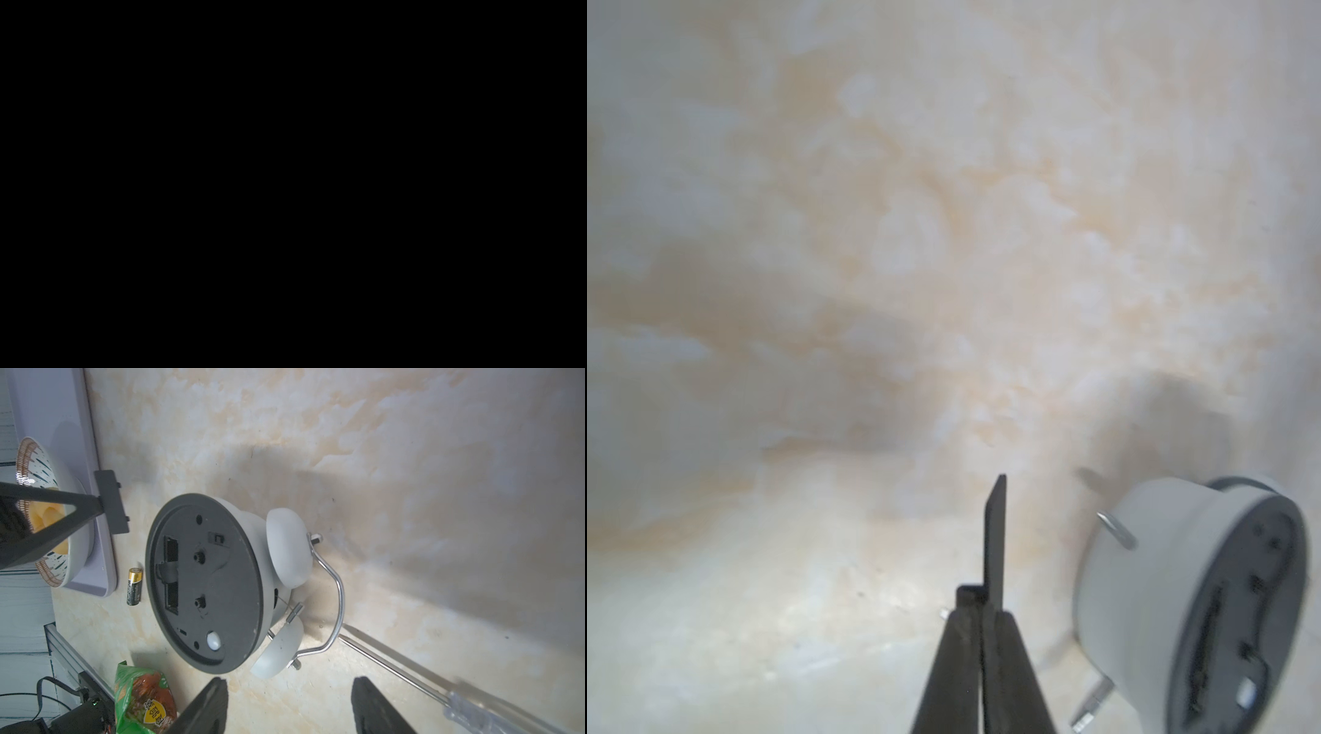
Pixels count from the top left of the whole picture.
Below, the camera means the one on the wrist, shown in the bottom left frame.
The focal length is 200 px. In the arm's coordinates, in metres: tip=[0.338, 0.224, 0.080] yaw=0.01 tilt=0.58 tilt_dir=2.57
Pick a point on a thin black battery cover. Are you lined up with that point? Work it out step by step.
Thin black battery cover: pixel (111, 502)
Spot straight below the gripper: (336, 626)
Offset right in the image ≈ -0.202 m
Offset up in the image ≈ 0.082 m
Image right, in the arm's axes = (cos(yaw), sin(yaw)) = (cos(0.01), sin(0.01)) = (1.000, 0.010)
Image up, in the arm's axes = (-sin(yaw), cos(yaw)) = (-0.010, 1.000)
Move = offset right × image right + offset up × image up = -0.202 × (1.000, 0.010) + 0.082 × (-0.010, 1.000) = (-0.203, 0.080) m
Goal = tip + move = (0.338, 0.224) + (-0.203, 0.080) = (0.135, 0.304) m
Distance to move = √((-0.203)² + 0.080²) = 0.218 m
Lined up (within 0.02 m)? 0.218 ≥ 0.02, so no
